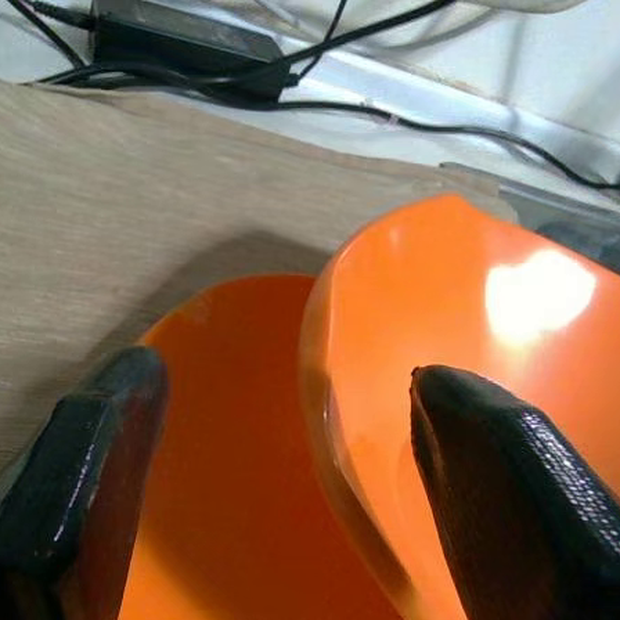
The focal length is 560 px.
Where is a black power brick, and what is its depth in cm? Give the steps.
Position in the image: (133, 31)
Edge pixels: (93, 25), (288, 72)
Span in pixels = √((288 - 93)² + (72 - 25)²) = 201 px
Actual span ≈ 13.1 cm
Depth = focal length × actual span / span in pixels = 560 × 13.1 / 201 = 36.5 cm
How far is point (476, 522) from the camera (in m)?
0.078
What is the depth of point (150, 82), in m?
0.347
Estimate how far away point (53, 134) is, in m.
0.263
